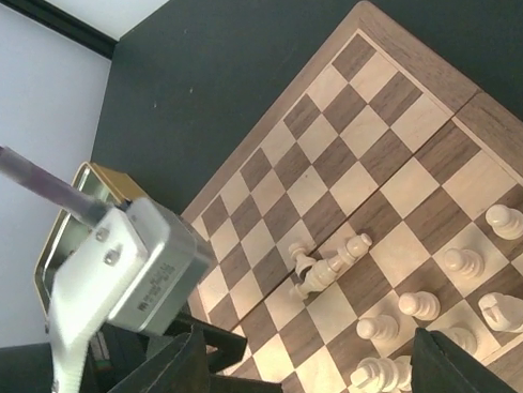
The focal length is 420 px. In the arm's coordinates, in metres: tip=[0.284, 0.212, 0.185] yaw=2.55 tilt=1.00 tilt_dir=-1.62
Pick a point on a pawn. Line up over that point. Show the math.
Pawn: pixel (507, 221)
Going straight down, the gripper lands at: (501, 358)
Error right in the picture ~ 0.018 m
Error up in the picture ~ 0.061 m
Picture right, in the arm's axes = (cos(yaw), sin(yaw)) = (cos(2.55), sin(2.55)) = (-0.830, 0.558)
Picture up, in the arm's axes = (-sin(yaw), cos(yaw)) = (-0.558, -0.830)
Move = error right * picture right + error up * picture up = 0.018 * (-0.830, 0.558) + 0.061 * (-0.558, -0.830) = (-0.049, -0.041) m
Goal = tip + move = (0.284, 0.212) + (-0.049, -0.041) = (0.235, 0.171) m
Length of the move = sqrt((-0.049)**2 + (-0.041)**2) = 0.064 m
Lined up already (within 0.02 m)? 0.064 >= 0.02, so no
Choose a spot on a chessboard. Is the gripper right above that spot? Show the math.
Chessboard: pixel (381, 144)
Going straight down, the gripper lands at: (501, 358)
Error right in the picture ~ -0.055 m
Error up in the picture ~ 0.138 m
Picture right, in the arm's axes = (cos(yaw), sin(yaw)) = (cos(2.55), sin(2.55)) = (-0.830, 0.558)
Picture up, in the arm's axes = (-sin(yaw), cos(yaw)) = (-0.558, -0.830)
Move = error right * picture right + error up * picture up = -0.055 * (-0.830, 0.558) + 0.138 * (-0.558, -0.830) = (-0.031, -0.145) m
Goal = tip + move = (0.284, 0.212) + (-0.031, -0.145) = (0.253, 0.067) m
Length of the move = sqrt((-0.031)**2 + (-0.145)**2) = 0.148 m
Lined up (within 0.02 m)? 0.148 >= 0.02, so no
